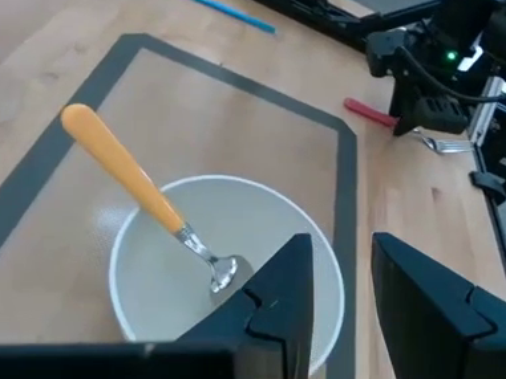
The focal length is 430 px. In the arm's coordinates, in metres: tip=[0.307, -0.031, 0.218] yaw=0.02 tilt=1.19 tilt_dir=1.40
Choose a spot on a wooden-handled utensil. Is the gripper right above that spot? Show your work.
Wooden-handled utensil: pixel (233, 272)
Going straight down, the gripper lands: below the image
Error right in the image ≈ 0.022 m
Error up in the image ≈ 0.103 m
Image right, in the arm's axes = (cos(yaw), sin(yaw)) = (cos(0.02), sin(0.02)) = (1.000, 0.020)
Image up, in the arm's axes = (-sin(yaw), cos(yaw)) = (-0.020, 1.000)
Move = error right × image right + error up × image up = 0.022 × (1.000, 0.020) + 0.103 × (-0.020, 1.000) = (0.020, 0.103) m
Goal = tip + move = (0.307, -0.031) + (0.020, 0.103) = (0.327, 0.072) m
Length of the move = √(0.020² + 0.103²) = 0.105 m
Lined up (within 0.02 m)? 0.105 ≥ 0.02, so no
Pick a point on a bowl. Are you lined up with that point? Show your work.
Bowl: pixel (245, 216)
Going straight down, the gripper lands: below the image
Error right in the image ≈ 0.022 m
Error up in the image ≈ 0.144 m
Image right, in the arm's axes = (cos(yaw), sin(yaw)) = (cos(0.02), sin(0.02)) = (1.000, 0.020)
Image up, in the arm's axes = (-sin(yaw), cos(yaw)) = (-0.020, 1.000)
Move = error right × image right + error up × image up = 0.022 × (1.000, 0.020) + 0.144 × (-0.020, 1.000) = (0.019, 0.144) m
Goal = tip + move = (0.307, -0.031) + (0.019, 0.144) = (0.326, 0.113) m
Length of the move = √(0.019² + 0.144²) = 0.145 m
Lined up (within 0.02 m)? 0.145 ≥ 0.02, so no
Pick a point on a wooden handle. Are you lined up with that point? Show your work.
Wooden handle: pixel (81, 122)
Going straight down, the gripper lands: below the image
Error right in the image ≈ -0.095 m
Error up in the image ≈ 0.122 m
Image right, in the arm's axes = (cos(yaw), sin(yaw)) = (cos(0.02), sin(0.02)) = (1.000, 0.020)
Image up, in the arm's axes = (-sin(yaw), cos(yaw)) = (-0.020, 1.000)
Move = error right × image right + error up × image up = -0.095 × (1.000, 0.020) + 0.122 × (-0.020, 1.000) = (-0.097, 0.120) m
Goal = tip + move = (0.307, -0.031) + (-0.097, 0.120) = (0.210, 0.089) m
Length of the move = √((-0.097)² + 0.120²) = 0.154 m
Lined up (within 0.02 m)? 0.154 ≥ 0.02, so no
